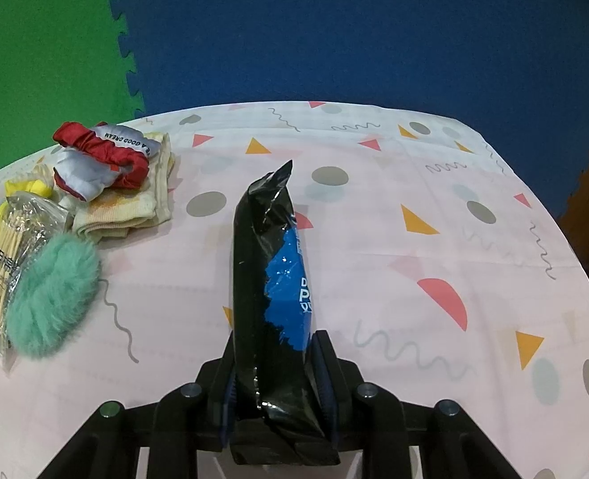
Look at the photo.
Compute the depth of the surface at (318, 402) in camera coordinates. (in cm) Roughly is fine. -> 8 cm
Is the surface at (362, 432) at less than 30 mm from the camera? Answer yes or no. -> No
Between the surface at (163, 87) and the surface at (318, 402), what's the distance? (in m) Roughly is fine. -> 0.45 m
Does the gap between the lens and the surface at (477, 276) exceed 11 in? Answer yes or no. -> No
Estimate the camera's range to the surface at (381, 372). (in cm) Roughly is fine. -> 11 cm
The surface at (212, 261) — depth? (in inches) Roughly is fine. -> 6 in
